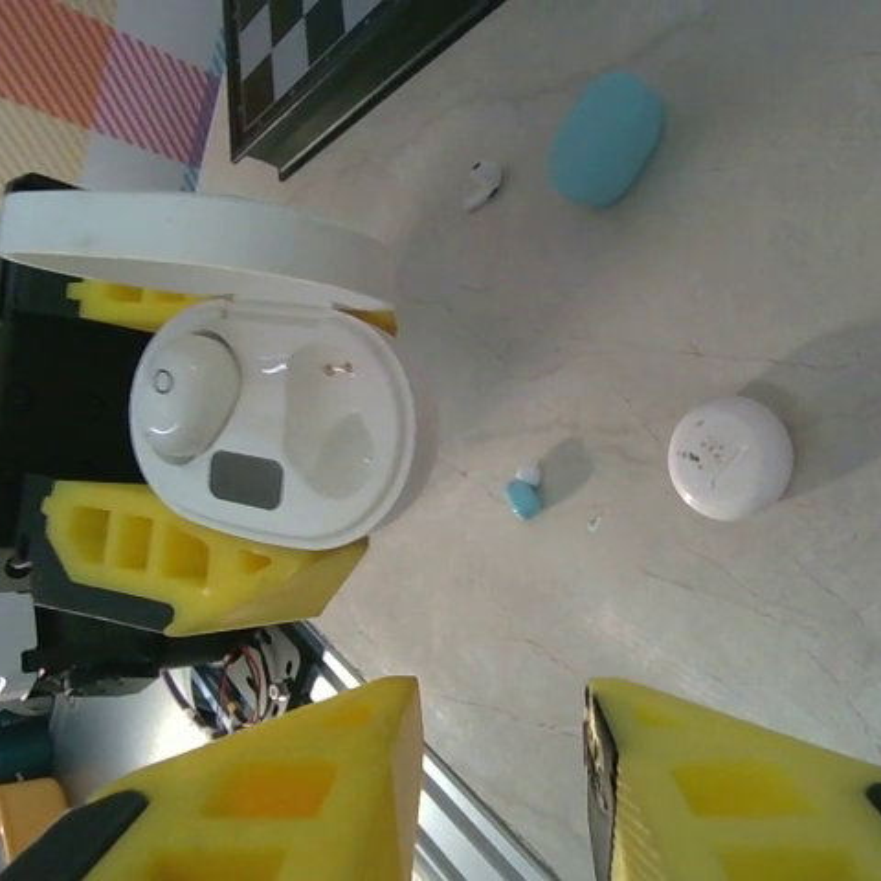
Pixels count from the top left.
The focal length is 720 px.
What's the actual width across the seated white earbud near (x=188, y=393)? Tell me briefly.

The estimated width of the seated white earbud near (x=188, y=393) is 0.021 m.

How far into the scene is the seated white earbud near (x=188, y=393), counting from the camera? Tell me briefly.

The estimated depth of the seated white earbud near (x=188, y=393) from the camera is 0.120 m.

